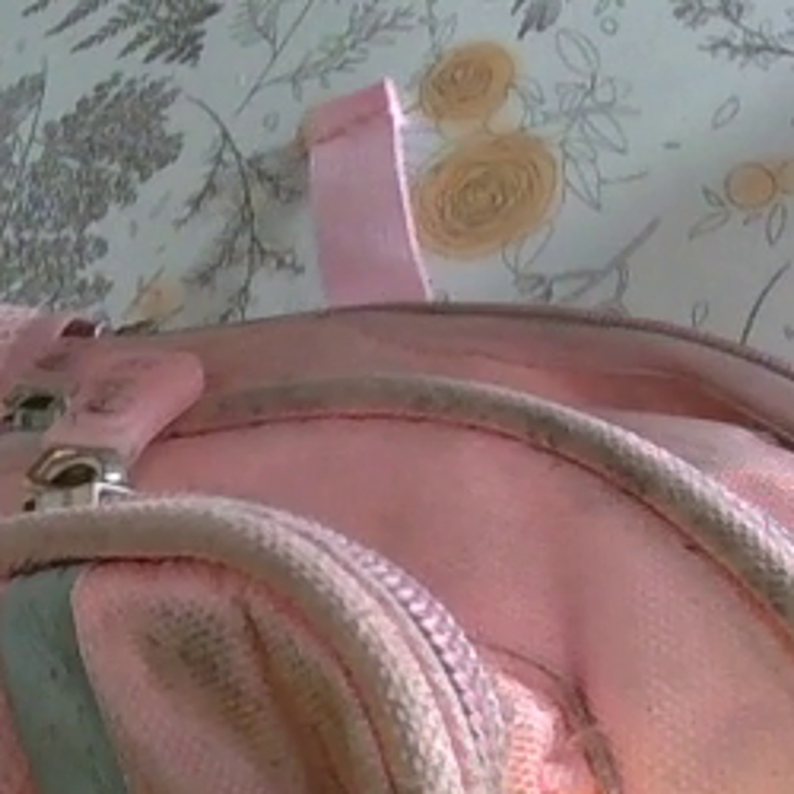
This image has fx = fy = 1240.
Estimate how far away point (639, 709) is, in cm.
12.0
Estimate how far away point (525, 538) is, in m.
0.130
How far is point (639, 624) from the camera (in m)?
0.122
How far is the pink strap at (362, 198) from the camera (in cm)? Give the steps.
True span ≈ 2.5 cm
Endpoints: (312, 208), (406, 191)
Span in pixels = √((406 − 312)² + (208 − 191)²) = 96 px
Depth = focal length × true span / span in pixels = 1240 × 2.5 / 96 = 32.3 cm
